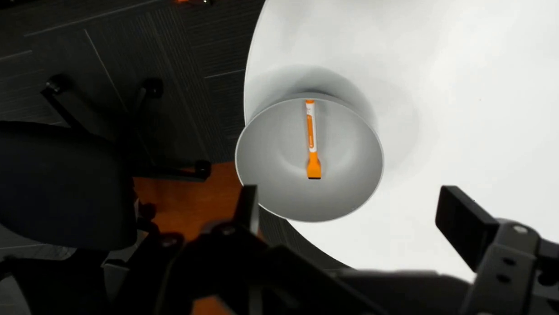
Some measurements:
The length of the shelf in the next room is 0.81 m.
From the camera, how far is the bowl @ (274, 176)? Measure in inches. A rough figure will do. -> ~18 in.
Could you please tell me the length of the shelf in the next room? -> The shelf in the next room is 0.81 m long.
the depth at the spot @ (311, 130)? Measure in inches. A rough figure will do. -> ~16 in.
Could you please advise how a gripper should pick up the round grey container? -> Pinch its rim gently.
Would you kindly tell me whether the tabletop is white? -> Yes, it is white.
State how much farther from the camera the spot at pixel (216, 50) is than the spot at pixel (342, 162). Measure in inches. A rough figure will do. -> ~27 in.
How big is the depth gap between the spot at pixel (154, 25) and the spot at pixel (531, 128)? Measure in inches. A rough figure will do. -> ~29 in.
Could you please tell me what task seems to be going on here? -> A gripper seems to be placing a small item into a container or taking it out.
